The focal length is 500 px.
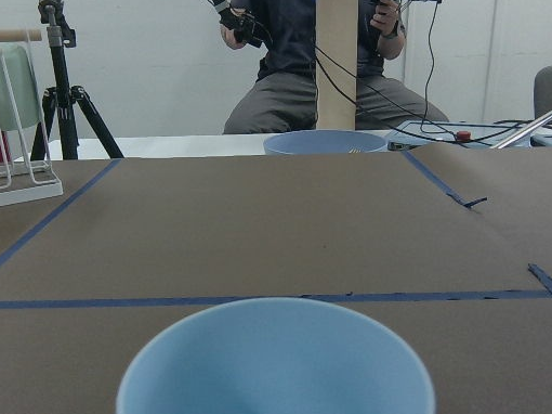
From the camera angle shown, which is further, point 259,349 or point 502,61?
point 502,61

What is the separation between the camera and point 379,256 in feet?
1.278

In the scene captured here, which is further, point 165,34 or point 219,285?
point 165,34

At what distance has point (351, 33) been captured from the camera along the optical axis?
1.222m

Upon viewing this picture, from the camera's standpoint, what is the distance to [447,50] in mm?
2491

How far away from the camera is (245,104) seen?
1484mm

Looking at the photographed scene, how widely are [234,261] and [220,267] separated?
13 mm

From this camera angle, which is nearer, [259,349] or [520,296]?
[259,349]

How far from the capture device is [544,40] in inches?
98.80

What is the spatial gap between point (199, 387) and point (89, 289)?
0.224m

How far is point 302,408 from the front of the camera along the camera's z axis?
16.3 cm

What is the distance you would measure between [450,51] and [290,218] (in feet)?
7.620

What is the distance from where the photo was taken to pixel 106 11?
2323 millimetres

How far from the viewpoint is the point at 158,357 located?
0.139 m

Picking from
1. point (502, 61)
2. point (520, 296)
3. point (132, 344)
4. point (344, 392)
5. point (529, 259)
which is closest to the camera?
point (344, 392)

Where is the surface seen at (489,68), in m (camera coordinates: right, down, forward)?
(1.062, -0.687, 2.537)

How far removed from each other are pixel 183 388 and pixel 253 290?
196 millimetres

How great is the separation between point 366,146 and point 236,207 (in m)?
0.401

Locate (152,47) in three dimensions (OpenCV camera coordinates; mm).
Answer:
(-591, -762, 2387)

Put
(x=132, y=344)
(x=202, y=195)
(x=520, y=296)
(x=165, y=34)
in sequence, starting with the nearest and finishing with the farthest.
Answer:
(x=132, y=344) < (x=520, y=296) < (x=202, y=195) < (x=165, y=34)

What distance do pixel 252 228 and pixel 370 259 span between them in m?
0.115

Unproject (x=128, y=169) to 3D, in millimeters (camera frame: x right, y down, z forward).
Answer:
(-192, -49, 649)

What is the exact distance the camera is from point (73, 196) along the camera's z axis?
54.6cm
